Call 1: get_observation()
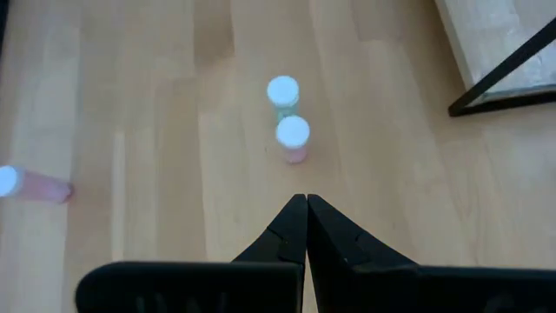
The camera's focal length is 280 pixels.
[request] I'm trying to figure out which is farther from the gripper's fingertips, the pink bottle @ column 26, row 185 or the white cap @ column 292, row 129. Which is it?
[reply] pink bottle
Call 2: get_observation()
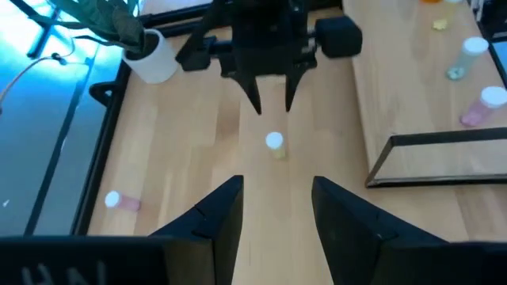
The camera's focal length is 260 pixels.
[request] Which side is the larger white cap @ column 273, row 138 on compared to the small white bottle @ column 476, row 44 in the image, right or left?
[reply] left
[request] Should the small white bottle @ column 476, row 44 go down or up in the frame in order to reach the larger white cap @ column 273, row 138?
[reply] down
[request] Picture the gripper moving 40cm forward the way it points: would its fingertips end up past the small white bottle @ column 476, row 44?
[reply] yes
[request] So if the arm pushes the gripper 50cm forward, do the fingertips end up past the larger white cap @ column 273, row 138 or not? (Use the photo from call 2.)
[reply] yes
